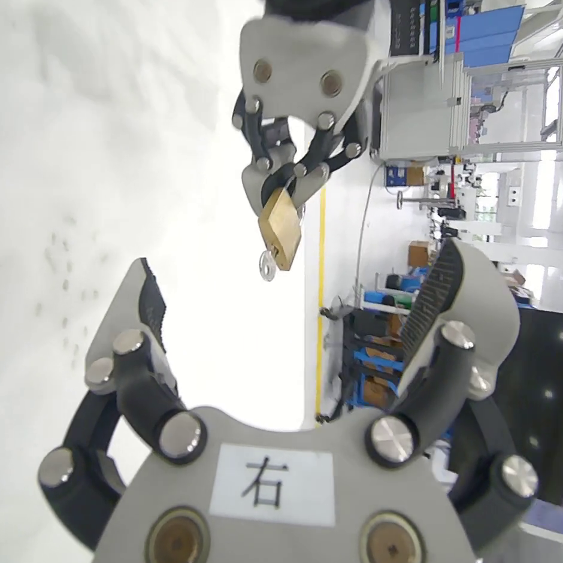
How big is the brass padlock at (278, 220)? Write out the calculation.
True size ≈ 4.2 cm
Opposite edges: (270, 196), (292, 261)
Size in the image = √((292 − 270)² + (261 − 196)²) = 69 px
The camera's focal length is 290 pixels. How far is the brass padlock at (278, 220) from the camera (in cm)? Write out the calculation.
Distance = focal length × true size ÷ size in the image = 290 × 4.2 ÷ 69 = 17.7 cm
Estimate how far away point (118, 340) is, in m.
0.08
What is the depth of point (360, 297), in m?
3.07
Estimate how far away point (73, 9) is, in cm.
19.9
